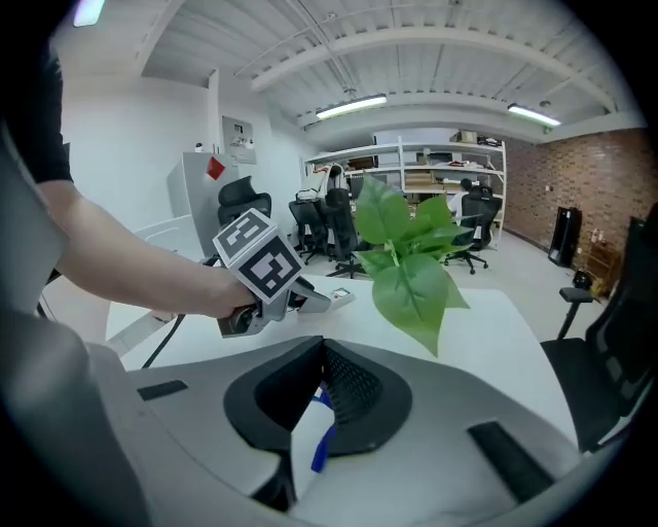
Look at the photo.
What's farther from the viewpoint: point (240, 190) or point (272, 133)? -> Point (272, 133).
What's farther from the viewpoint: point (291, 166) or point (333, 265)? -> Point (291, 166).
What's farther from the viewpoint: point (317, 267) or point (305, 189)? -> Point (317, 267).
Find the distance between point (305, 189) and point (291, 166). -> About 1.95 m.
distance point (317, 267) and point (240, 190) -> About 1.59 m.
Can you estimate how far point (272, 133) is from point (277, 214)? -> About 1.44 m.
Is point (277, 214) more distant from the camera than 5 m? True or false? -> False.
